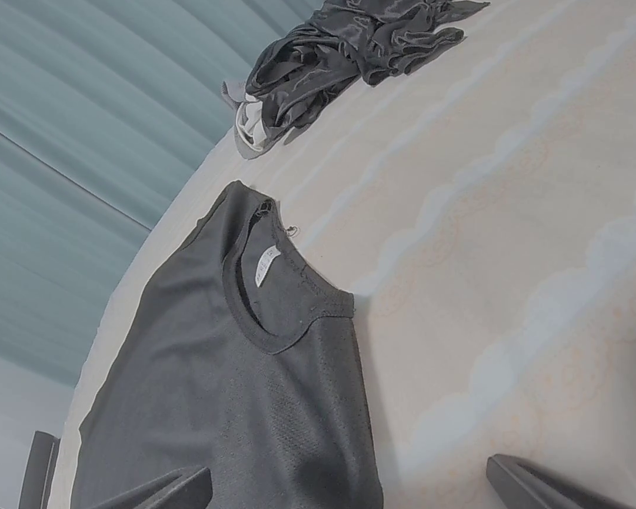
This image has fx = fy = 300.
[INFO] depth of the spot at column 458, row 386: 0.088 m
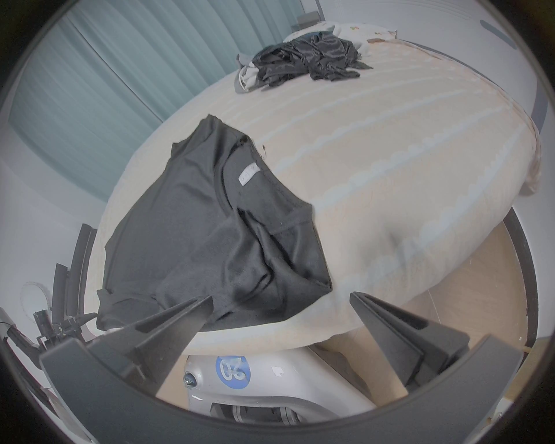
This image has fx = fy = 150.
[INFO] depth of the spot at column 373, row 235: 0.113 m
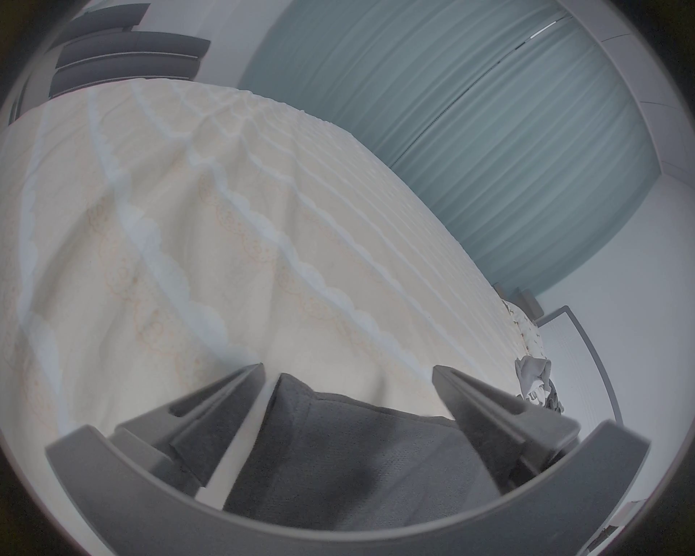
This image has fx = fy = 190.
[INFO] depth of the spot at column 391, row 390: 0.126 m
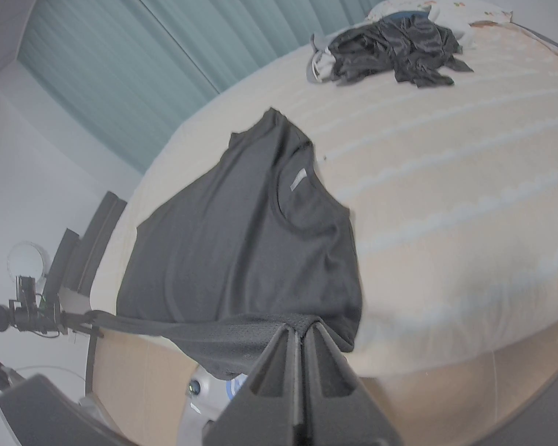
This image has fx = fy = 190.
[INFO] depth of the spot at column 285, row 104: 0.457 m
